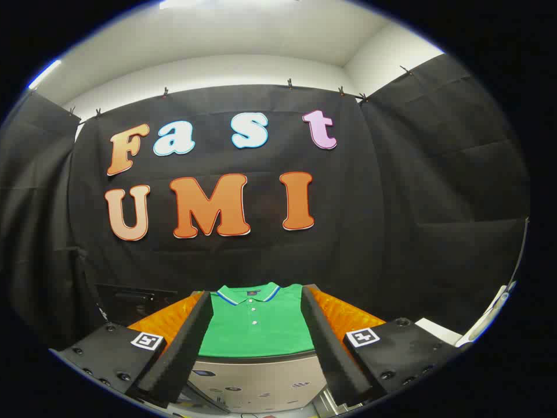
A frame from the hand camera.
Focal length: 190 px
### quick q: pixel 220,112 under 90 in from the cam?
Yes.

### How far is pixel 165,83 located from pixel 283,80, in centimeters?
I get 93.1 cm.

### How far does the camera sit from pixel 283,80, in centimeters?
Estimated at 109.8 cm.

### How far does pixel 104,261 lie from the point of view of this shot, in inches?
It's 27.5 in away.

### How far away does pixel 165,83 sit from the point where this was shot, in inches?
Maybe 35.9 in.

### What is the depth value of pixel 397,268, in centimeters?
It's 91.2 cm away.

